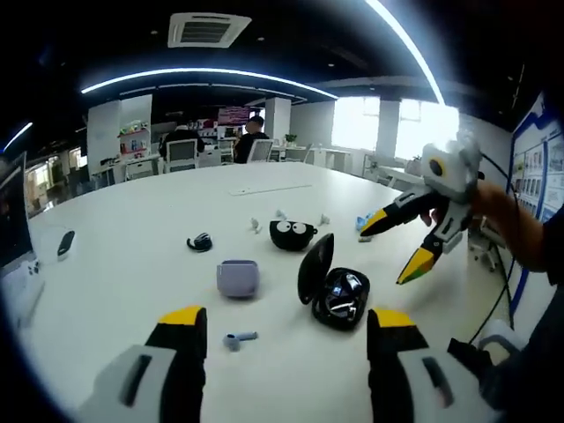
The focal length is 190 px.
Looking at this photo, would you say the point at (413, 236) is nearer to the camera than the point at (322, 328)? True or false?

false

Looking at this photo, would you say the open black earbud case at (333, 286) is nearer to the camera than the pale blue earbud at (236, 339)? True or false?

false

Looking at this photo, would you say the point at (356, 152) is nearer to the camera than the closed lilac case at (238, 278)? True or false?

false

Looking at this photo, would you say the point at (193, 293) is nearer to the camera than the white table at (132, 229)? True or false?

true

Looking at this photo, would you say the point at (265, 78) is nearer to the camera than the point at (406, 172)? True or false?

false

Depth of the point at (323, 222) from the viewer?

39.0 centimetres

